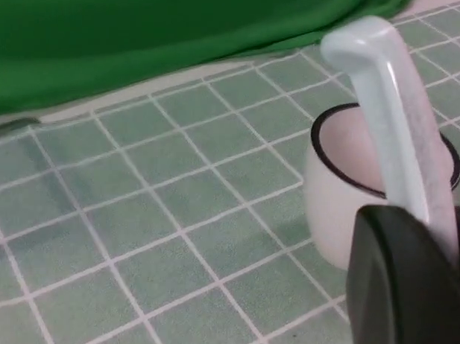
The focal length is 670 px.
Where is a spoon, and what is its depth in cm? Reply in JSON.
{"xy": [392, 110], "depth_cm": 10.5}
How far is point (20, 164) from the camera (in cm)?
43.2
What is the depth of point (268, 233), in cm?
40.5
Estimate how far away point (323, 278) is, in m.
0.381
